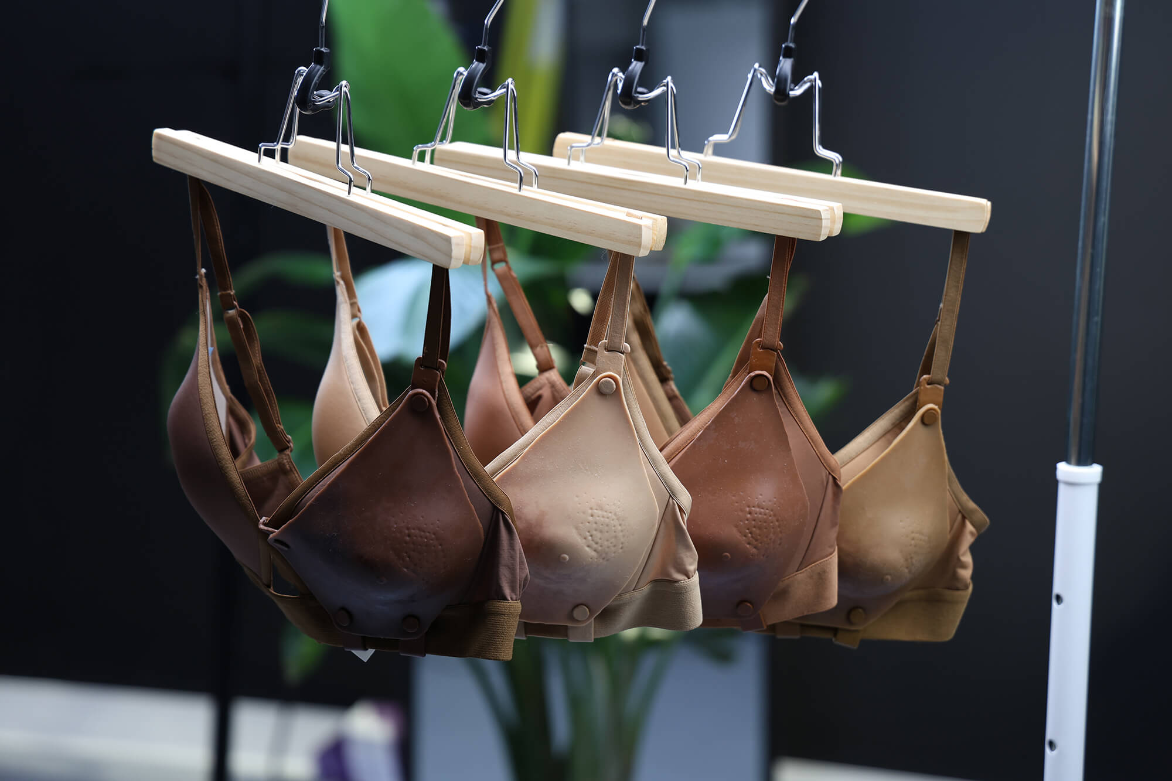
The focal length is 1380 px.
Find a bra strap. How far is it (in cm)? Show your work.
Pixel: (234, 314)
Edge pixels: (190, 176), (281, 450)
Apparent size = √((281 - 190)² + (450 - 176)²) = 289 px
Real size ≈ 19.5 cm
Distance = focal length · real size / apparent size = 1380 · 19.5 / 289 = 93.1 cm
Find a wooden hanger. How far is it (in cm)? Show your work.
Pixel: (798, 184)
Edge pixels: (554, 142), (985, 217)
Apparent size = √((985 - 554)² + (217 - 142)²) = 437 px
Real size ≈ 31.1 cm
Distance = focal length · real size / apparent size = 1380 · 31.1 / 437 = 98.2 cm
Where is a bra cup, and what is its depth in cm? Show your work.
Pixel: (580, 505)
Edge pixels: (568, 623), (596, 372)
Apparent size = √((596 - 568)² + (623 - 372)²) = 253 px
Real size ≈ 15.7 cm
Distance = focal length · real size / apparent size = 1380 · 15.7 / 253 = 85.6 cm
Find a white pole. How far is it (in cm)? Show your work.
Pixel: (1071, 623)
Edge pixels: (1062, 780), (1078, 468)
Apparent size = √((1078 - 1062)² + (780 - 468)²) = 312 px
Real size ≈ 22.9 cm
Distance = focal length · real size / apparent size = 1380 · 22.9 / 312 = 101.3 cm
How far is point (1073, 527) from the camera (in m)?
1.005
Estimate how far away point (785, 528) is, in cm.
91.2
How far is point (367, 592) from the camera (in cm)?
84.6
